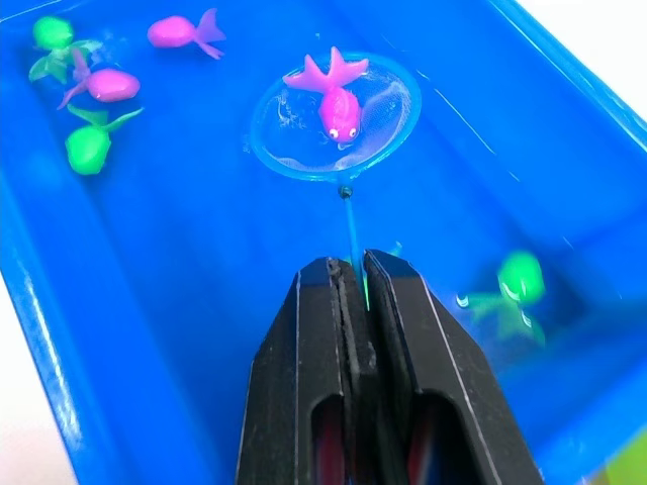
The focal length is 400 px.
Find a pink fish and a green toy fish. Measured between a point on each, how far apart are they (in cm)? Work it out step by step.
Pink fish: at (108, 85), depth ≈ 19.6 cm
Green toy fish: at (520, 277), depth ≈ 16.4 cm
Difference across the image ≈ 21.1 cm
Depth difference = 19.6 − 16.4 = 3.2 cm
Total distance = √(difference across the image² + depth difference²) = √(21.1² + 3.2²) = 21.3 cm
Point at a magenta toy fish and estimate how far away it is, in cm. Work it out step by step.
Position in the image: (174, 30)
Edge pixels: (157, 22), (224, 35)
Apparent span = √((224 − 157)² + (35 − 22)²) = 68 px
Real span ≈ 3.5 cm
Distance = focal length × real span ÷ apparent span = 400 × 3.5 ÷ 68 = 20.6 cm
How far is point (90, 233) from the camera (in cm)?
15.9
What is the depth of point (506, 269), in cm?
17.0
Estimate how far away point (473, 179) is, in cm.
19.8
